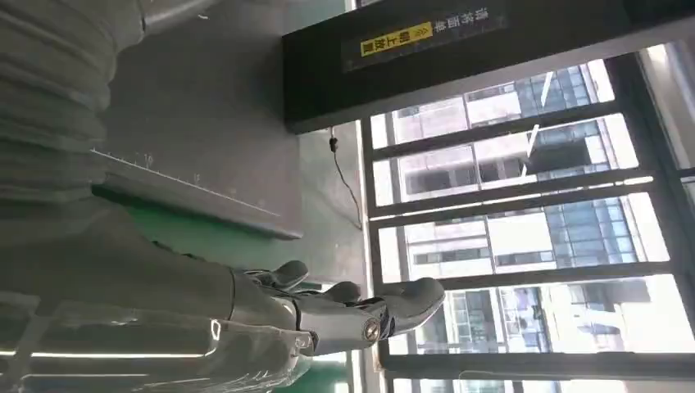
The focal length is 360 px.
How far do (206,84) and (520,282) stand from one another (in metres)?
2.761

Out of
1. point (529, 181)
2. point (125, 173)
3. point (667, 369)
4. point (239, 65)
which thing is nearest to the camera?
point (125, 173)

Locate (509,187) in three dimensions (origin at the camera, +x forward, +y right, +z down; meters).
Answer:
(2.826, 1.289, -0.089)

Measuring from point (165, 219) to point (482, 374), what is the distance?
2.708 m

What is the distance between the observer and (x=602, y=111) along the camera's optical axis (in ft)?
8.790

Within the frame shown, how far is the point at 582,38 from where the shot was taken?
362 mm

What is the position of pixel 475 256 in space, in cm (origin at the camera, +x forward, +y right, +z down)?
(280.4, 101.1, 45.8)

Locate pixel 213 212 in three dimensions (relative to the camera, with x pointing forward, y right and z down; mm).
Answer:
(322, -122, 12)

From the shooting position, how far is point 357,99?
1.478ft

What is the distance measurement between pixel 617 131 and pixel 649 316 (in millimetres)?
1306

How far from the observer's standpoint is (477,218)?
2.886 meters

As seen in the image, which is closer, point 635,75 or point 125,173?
point 125,173

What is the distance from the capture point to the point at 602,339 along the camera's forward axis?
7.478 feet

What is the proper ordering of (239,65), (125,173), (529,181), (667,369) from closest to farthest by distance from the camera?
(125,173) < (239,65) < (667,369) < (529,181)

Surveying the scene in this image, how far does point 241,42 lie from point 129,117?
0.202m

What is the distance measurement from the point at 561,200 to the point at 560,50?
8.723 ft

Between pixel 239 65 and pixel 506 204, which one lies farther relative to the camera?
pixel 506 204

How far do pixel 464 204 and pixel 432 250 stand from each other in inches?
18.32

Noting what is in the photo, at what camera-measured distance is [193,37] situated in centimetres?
32.5

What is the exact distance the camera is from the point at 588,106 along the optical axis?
9.009 ft

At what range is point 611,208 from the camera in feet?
8.121

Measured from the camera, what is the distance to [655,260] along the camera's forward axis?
2280 mm
